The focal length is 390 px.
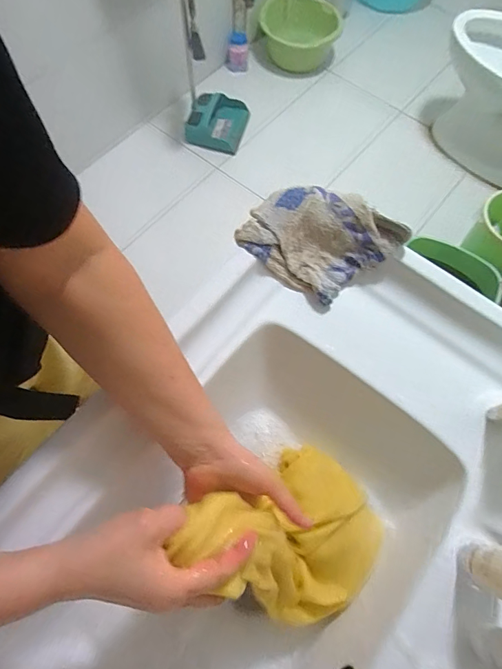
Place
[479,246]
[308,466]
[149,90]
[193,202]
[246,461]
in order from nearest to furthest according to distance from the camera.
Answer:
[246,461] < [308,466] < [479,246] < [149,90] < [193,202]

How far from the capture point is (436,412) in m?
0.43

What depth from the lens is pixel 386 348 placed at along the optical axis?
0.46 meters

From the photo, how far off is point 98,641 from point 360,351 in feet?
1.42

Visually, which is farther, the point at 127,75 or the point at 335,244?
the point at 127,75

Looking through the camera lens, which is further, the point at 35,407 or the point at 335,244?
the point at 335,244

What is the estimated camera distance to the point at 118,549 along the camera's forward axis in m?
0.28

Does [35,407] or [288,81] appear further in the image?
[288,81]

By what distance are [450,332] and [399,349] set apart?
2.52 inches

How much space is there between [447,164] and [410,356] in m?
1.65

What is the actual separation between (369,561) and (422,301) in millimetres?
301

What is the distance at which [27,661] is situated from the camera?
1.238 ft

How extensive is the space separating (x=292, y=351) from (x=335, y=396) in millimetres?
75

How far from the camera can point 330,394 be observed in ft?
1.56

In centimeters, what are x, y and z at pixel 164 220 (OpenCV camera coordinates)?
(-42.2, -54.6, 193.3)

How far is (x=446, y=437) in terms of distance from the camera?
0.41m

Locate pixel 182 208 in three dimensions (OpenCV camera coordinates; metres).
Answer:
(-0.323, -0.591, 1.884)

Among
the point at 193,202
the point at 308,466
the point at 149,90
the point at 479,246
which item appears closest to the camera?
the point at 308,466

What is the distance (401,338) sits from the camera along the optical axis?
18.11 inches

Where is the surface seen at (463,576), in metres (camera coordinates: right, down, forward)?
(0.198, 0.227, 0.356)

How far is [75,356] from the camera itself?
0.34 metres

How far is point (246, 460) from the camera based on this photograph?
0.38m

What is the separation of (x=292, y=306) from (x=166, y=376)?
0.20 m
